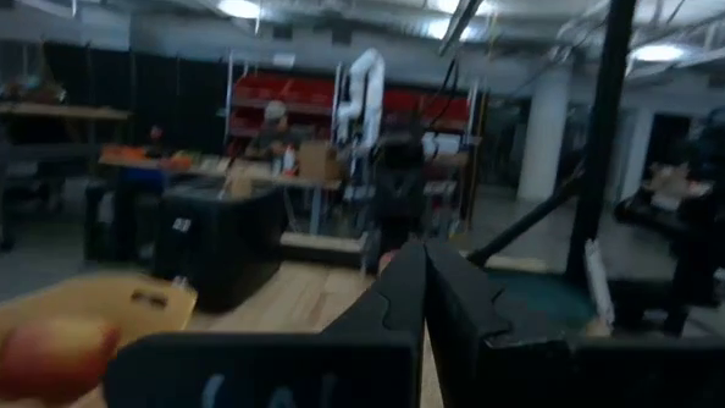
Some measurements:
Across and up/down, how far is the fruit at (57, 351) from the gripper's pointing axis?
30.3 cm left and 19.1 cm down
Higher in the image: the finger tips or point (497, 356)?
the finger tips
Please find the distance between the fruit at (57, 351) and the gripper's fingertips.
39.8 cm
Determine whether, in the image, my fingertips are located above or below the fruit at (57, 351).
above
